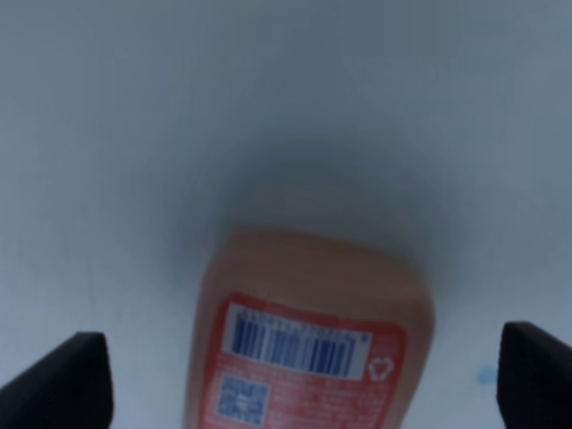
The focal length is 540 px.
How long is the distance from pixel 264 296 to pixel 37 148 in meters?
0.075

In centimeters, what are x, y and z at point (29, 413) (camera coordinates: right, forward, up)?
(-4.0, 8.6, -3.1)

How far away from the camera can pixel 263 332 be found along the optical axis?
12.0cm

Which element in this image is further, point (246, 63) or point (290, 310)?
point (246, 63)

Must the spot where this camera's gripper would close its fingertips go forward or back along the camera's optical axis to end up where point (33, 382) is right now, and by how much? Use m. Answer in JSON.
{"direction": "back", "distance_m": 0.027}

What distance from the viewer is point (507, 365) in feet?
0.376

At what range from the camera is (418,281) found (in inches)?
5.89

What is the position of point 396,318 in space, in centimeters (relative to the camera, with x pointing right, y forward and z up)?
(2.5, 12.1, -2.3)

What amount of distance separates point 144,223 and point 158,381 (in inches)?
1.86

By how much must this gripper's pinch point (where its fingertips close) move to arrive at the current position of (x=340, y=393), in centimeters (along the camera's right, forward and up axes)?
(0.8, 0.1, -0.9)

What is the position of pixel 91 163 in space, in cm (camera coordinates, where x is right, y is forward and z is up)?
(-5.2, 14.6, 1.5)

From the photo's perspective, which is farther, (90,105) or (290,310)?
(90,105)

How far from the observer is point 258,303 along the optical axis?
0.121 metres

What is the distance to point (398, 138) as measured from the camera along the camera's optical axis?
0.142 metres

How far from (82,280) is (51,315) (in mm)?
15

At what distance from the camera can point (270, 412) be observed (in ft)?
0.404

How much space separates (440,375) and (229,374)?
6.6 centimetres

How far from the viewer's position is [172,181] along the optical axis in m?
0.146

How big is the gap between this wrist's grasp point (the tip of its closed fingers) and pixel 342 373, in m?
0.009

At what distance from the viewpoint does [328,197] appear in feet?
0.479

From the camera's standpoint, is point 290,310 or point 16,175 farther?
point 16,175

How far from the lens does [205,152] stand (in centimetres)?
14.4

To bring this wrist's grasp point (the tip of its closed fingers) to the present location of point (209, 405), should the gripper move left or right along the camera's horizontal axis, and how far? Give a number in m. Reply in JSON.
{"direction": "left", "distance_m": 0.022}

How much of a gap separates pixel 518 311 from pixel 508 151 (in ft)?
0.147

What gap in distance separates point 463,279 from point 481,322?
0.54 inches
